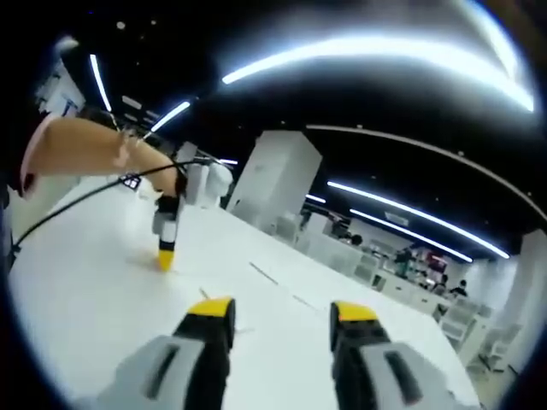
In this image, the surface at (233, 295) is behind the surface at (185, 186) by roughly 7.7 cm.
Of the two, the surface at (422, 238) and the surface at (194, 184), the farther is the surface at (422, 238).
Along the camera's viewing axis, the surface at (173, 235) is 28.2 cm out.
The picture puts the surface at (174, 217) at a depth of 28.1 cm.
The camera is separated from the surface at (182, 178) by 26.8 cm.
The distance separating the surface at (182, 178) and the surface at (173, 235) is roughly 10.3 cm.
